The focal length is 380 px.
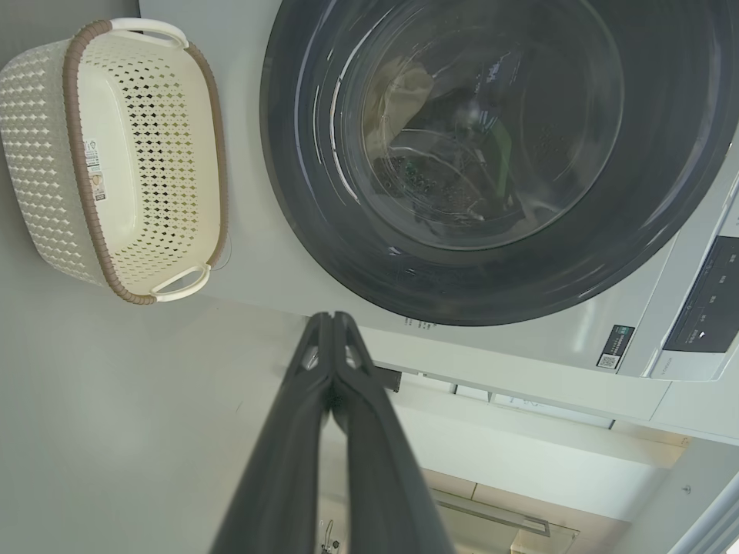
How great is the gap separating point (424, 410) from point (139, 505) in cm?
345.0

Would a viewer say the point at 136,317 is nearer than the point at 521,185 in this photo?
No

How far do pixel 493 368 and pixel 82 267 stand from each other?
1273mm

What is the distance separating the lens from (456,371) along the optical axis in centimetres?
138.5

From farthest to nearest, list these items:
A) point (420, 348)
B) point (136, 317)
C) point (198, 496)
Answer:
point (420, 348) > point (198, 496) > point (136, 317)

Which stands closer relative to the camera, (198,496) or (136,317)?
(136,317)

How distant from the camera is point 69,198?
0.983 feet

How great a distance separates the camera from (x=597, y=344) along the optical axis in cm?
51.2

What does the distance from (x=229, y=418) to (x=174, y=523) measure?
0.266 m

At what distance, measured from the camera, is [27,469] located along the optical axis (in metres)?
0.422

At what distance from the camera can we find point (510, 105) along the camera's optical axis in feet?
1.475

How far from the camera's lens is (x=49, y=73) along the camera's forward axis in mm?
275

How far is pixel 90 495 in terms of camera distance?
53.0 cm

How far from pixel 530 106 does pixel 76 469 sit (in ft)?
2.568

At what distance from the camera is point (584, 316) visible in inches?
19.71

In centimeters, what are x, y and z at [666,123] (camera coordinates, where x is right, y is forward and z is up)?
(28.8, 38.0, 15.0)

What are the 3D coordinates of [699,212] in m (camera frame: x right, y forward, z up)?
(0.356, 0.428, 0.070)
